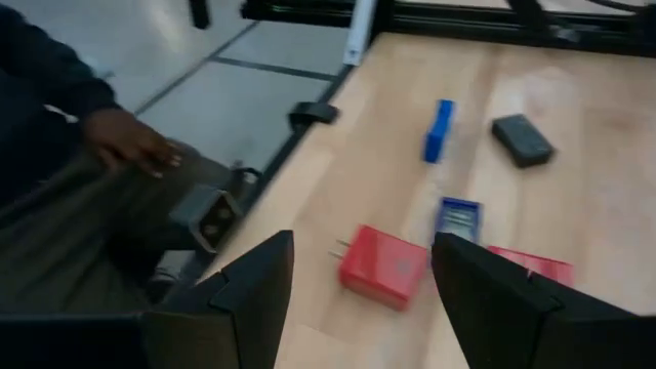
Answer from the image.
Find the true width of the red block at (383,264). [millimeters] 54 millimeters
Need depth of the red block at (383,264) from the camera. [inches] 9.5 inches
